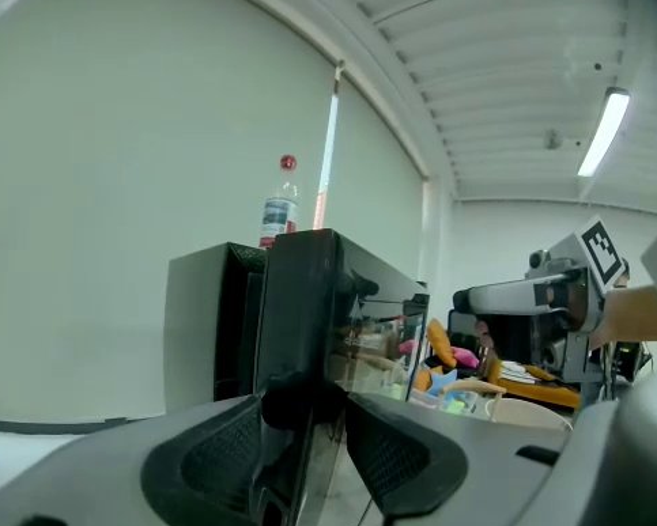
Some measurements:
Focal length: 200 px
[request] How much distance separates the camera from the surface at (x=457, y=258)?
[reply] roughly 2.92 m
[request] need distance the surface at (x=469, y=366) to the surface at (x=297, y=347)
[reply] roughly 2.40 m
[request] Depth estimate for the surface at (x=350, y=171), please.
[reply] roughly 1.30 m
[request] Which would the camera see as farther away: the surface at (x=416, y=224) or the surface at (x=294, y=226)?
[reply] the surface at (x=416, y=224)
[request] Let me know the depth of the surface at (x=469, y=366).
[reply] roughly 1.74 m
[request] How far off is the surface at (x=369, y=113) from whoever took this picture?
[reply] roughly 1.51 m
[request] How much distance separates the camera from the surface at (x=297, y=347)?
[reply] roughly 0.09 m
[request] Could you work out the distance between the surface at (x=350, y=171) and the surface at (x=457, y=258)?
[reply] roughly 2.46 m
